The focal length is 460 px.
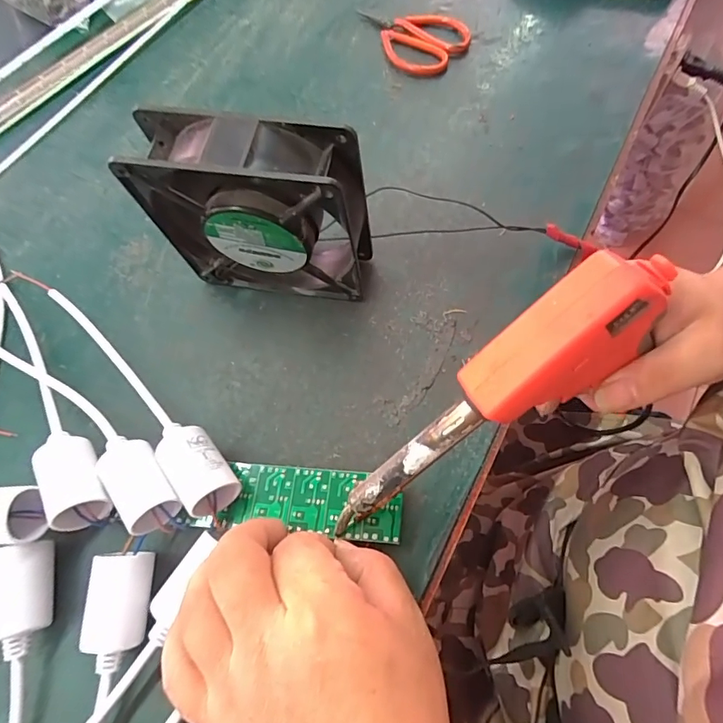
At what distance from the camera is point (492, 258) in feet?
1.089

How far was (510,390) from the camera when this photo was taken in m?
0.184

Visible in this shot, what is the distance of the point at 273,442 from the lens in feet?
0.959

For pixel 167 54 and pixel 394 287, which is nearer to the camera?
pixel 394 287

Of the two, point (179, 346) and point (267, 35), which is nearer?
point (179, 346)

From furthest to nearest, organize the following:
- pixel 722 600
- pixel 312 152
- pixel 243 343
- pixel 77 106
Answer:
pixel 77 106
pixel 243 343
pixel 312 152
pixel 722 600

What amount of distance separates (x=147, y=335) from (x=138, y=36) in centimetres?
34.5

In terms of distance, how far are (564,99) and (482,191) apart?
0.384ft

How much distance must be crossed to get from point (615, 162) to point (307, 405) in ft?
0.995

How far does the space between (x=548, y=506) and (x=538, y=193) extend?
0.244m

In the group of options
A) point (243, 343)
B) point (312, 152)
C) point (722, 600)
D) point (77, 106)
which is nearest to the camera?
point (722, 600)

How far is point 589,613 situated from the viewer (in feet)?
0.852

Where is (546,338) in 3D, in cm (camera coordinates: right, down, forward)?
(7.4, -0.9, 17.8)

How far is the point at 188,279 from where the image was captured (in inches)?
13.48

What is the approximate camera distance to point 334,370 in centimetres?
30.6

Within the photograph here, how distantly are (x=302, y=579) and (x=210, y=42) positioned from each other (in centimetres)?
49.7

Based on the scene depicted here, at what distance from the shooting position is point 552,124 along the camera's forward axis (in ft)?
1.202

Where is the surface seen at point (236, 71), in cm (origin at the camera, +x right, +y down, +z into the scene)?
(-11.7, -27.5, 43.4)

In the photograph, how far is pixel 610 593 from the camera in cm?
25.5

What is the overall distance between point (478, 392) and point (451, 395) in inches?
3.99

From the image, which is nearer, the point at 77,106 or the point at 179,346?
the point at 179,346

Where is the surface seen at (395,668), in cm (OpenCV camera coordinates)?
(1.3, 11.3, 17.4)

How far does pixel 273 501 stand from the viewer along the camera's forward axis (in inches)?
10.32
